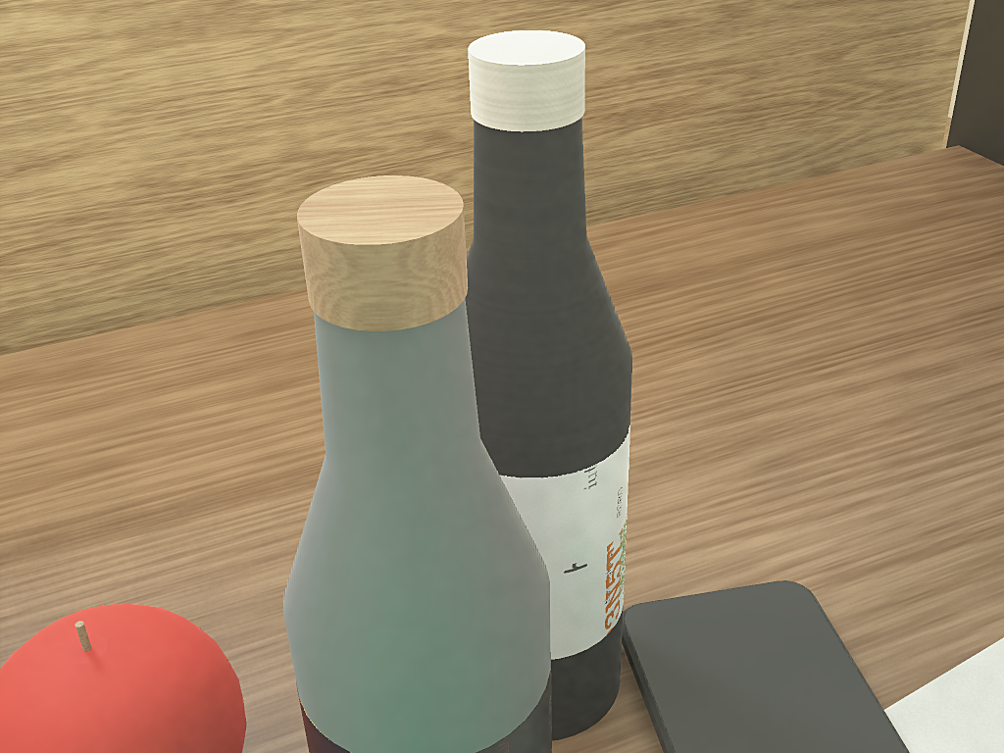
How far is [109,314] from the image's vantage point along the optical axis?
0.667 m

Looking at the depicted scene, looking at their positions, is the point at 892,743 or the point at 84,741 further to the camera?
the point at 892,743

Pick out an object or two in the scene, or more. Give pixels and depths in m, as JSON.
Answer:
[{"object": "bottle", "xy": [408, 500], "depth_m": 0.219}]

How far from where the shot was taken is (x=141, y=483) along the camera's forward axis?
1.692 feet

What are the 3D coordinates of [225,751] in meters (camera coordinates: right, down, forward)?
(-0.083, 0.113, 0.337)

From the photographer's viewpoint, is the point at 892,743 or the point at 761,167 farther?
the point at 761,167

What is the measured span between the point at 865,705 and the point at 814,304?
0.300 metres

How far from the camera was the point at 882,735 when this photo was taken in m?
0.373

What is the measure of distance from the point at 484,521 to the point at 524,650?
31mm

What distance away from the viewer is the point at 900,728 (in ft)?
1.264

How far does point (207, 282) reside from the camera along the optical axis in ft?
2.240

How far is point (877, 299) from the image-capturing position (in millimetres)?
639

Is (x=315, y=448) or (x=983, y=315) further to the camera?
(x=983, y=315)

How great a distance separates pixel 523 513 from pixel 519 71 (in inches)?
5.06

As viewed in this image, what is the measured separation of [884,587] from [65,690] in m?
0.303

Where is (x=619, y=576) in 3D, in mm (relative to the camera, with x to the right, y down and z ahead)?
(38, 65, 368)

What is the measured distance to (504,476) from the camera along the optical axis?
0.326 meters

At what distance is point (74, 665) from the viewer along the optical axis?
325 millimetres
